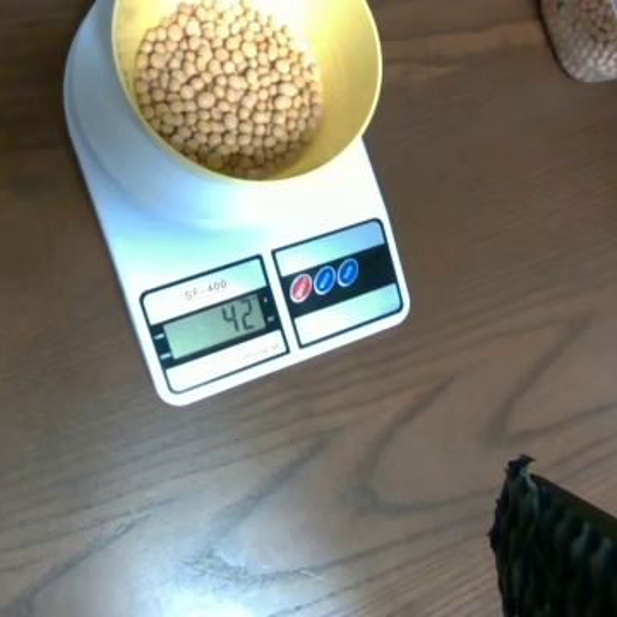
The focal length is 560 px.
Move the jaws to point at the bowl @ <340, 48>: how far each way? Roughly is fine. Right 5 cm, then up 7 cm.
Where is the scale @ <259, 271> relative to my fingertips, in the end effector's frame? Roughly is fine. Right 1 cm, then down 4 cm, then forward 20 cm.
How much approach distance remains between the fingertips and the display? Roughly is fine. Roughly 19 cm.
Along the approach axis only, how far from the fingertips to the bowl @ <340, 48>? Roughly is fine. Roughly 23 cm.
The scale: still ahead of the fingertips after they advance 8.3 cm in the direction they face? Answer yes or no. Yes.
